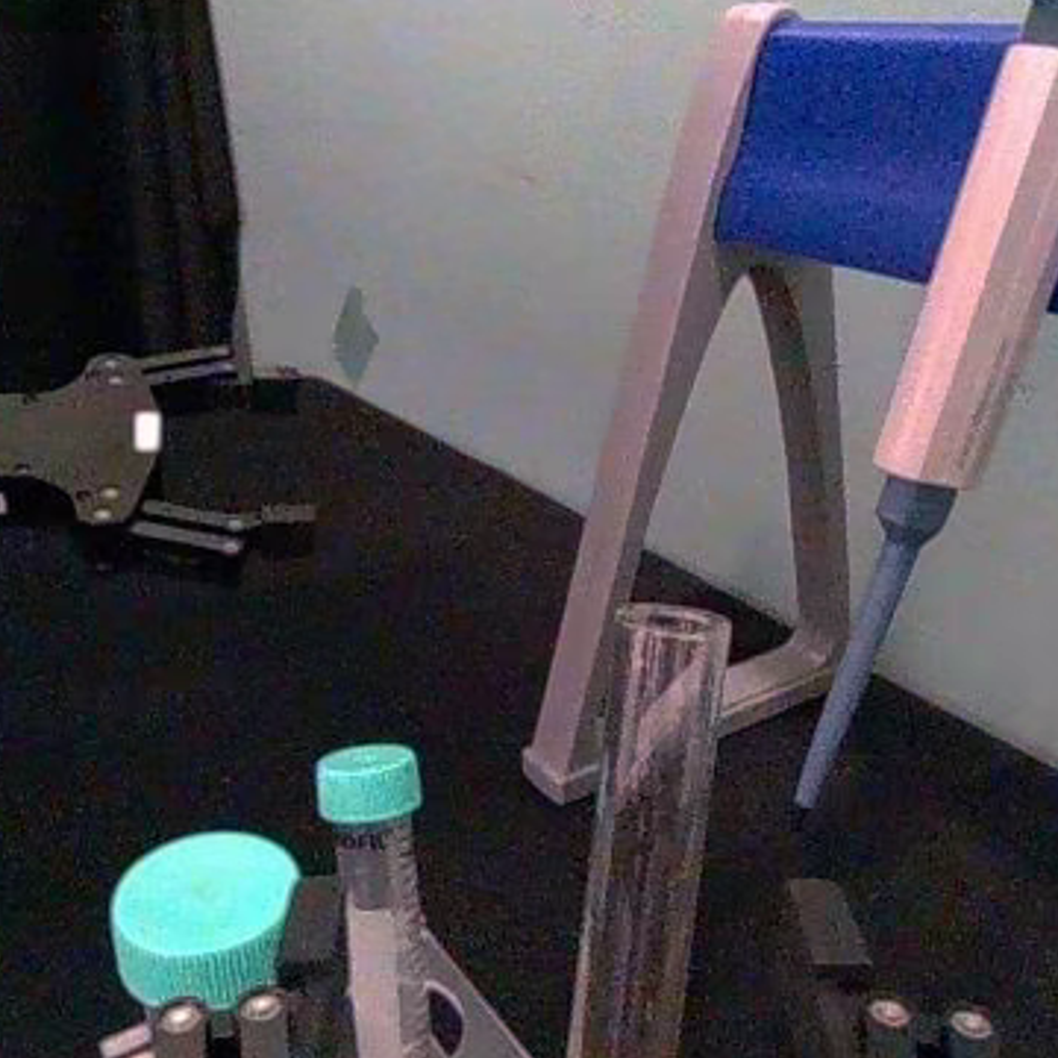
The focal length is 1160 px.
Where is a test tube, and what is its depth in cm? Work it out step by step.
Location: (674, 650)
Endpoints: (590, 874), (698, 886)
Apparent span = √((698 − 590)² + (886 − 874)²) = 109 px
Physical span ≈ 1.7 cm
Distance = focal length × physical span ÷ apparent span = 1160 × 1.7 ÷ 109 = 18.1 cm
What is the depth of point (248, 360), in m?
1.054
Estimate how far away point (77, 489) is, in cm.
37.9
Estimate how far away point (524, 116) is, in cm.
64.2
